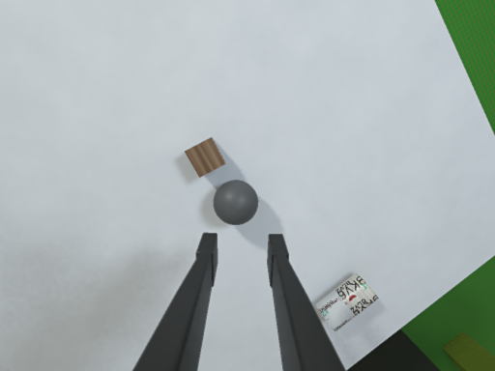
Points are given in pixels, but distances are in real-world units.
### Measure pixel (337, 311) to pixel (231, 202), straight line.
18 centimeters

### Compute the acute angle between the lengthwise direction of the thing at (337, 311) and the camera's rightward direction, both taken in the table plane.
38 deg

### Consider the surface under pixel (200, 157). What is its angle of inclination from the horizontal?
0 deg

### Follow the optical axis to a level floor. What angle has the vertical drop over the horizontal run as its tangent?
76 deg

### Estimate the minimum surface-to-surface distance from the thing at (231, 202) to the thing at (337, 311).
14 centimeters

